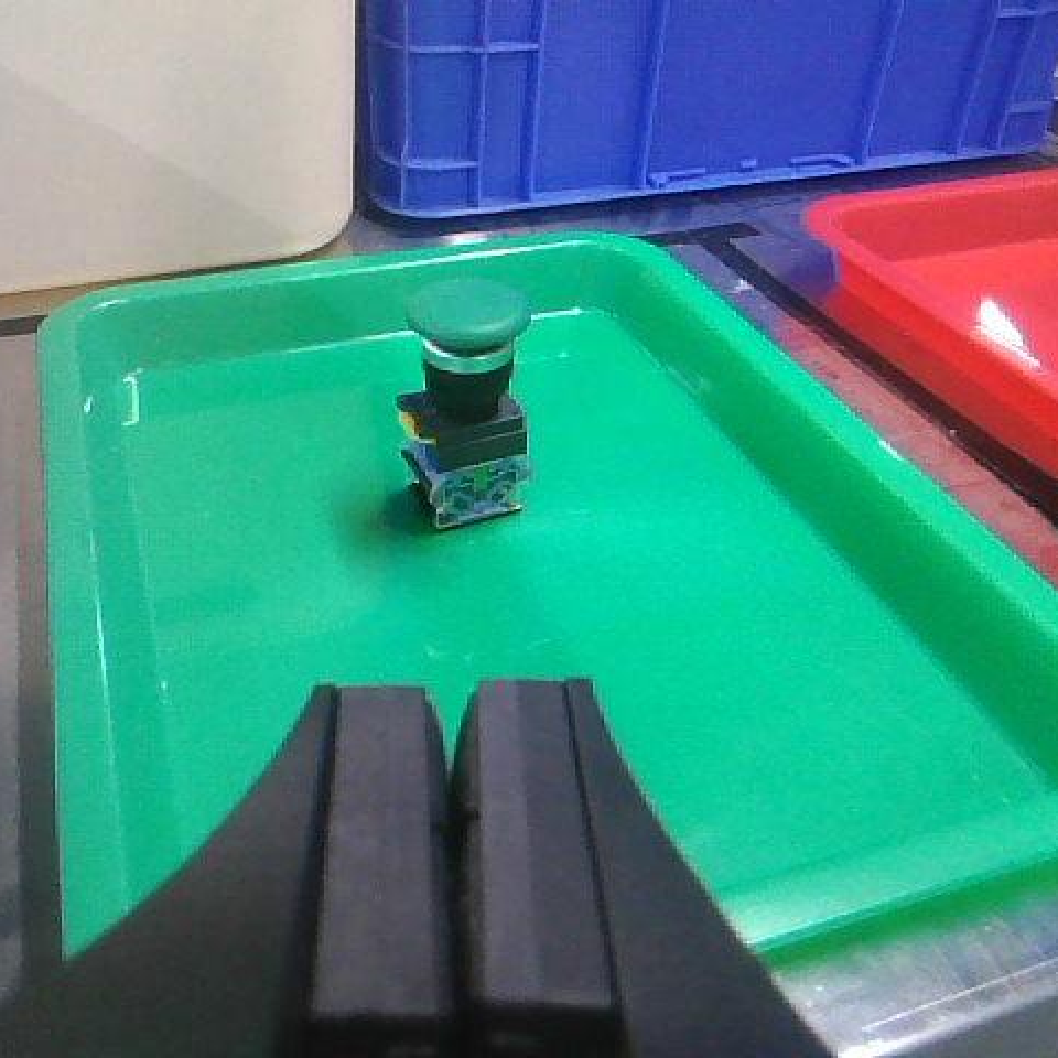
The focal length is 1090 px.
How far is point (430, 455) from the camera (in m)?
0.348
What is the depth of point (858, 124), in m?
0.616
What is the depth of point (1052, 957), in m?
0.243
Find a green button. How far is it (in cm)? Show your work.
Location: (461, 314)
Opposite edges: (406, 315), (530, 315)
Size in pixels = 530 - 406 = 124 px
Physical size ≈ 3.7 cm
Depth = focal length × physical size / size in pixels = 1090 × 3.7 / 124 = 32.5 cm
